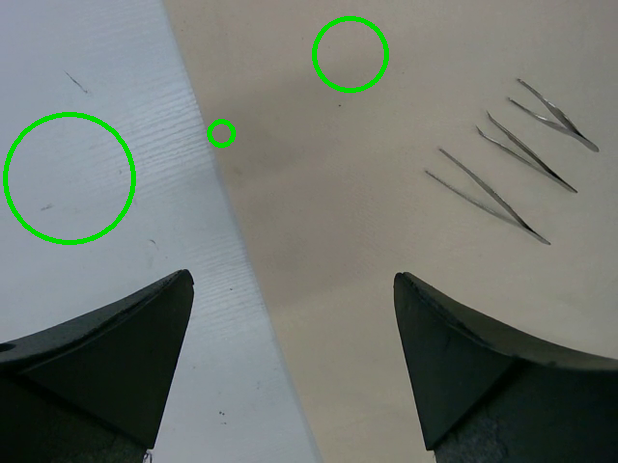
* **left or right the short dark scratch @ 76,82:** left
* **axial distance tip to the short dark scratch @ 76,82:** 150 mm
